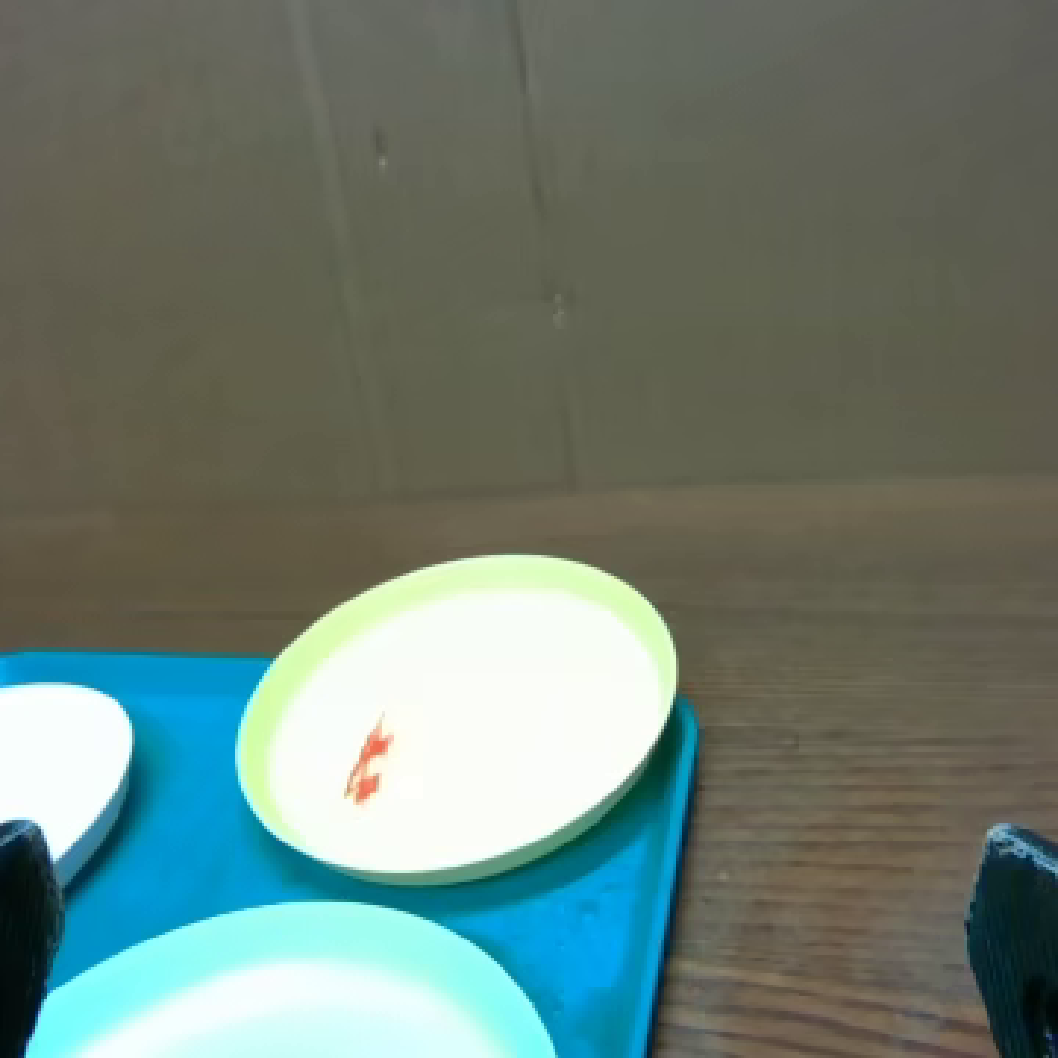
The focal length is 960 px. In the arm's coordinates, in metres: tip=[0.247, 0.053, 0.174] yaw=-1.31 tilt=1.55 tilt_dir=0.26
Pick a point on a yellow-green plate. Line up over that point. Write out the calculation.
Yellow-green plate: at (456, 715)
Where the gripper would land: below the image
Gap right in the image ≈ -0.052 m
Gap up in the image ≈ 0.268 m
Image right, in the arm's axes = (cos(yaw), sin(yaw)) = (cos(-1.31), sin(-1.31)) = (0.258, -0.966)
Image up, in the arm's axes = (-sin(yaw), cos(yaw)) = (0.966, 0.258)
Move = gap right × image right + gap up × image up = -0.052 × (0.258, -0.966) + 0.268 × (0.966, 0.258) = (0.245, 0.119) m
Target = tip + move = (0.247, 0.053) + (0.245, 0.119) = (0.492, 0.172) m
Length of the move = √(0.245² + 0.119²) = 0.272 m
Lined up to begin with (within 0.02 m)? 0.272 ≥ 0.02, so no
